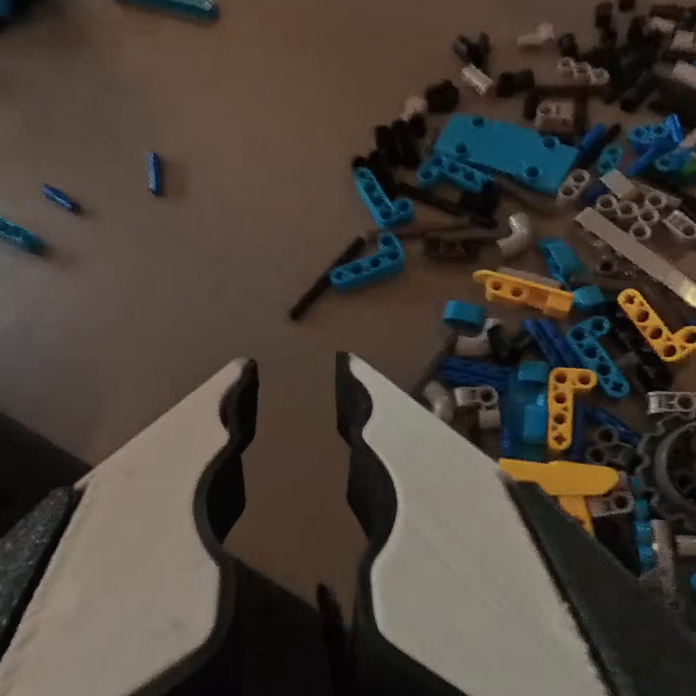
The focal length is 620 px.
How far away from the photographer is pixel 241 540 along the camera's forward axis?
0.738 feet

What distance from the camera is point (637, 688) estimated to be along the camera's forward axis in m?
0.064

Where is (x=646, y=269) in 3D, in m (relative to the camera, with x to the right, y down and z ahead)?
(0.112, -0.026, 0.248)

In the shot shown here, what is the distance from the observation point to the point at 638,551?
202 millimetres

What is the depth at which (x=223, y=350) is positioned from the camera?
0.264m

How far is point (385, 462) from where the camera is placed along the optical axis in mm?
98

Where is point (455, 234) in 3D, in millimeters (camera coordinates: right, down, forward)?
(43, -43, 267)

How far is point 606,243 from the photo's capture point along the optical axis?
25.7cm

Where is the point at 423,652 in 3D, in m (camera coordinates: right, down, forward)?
(0.008, 0.035, 0.066)

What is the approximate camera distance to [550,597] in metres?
0.074

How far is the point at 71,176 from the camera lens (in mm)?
320

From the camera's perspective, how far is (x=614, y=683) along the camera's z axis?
6.4 cm
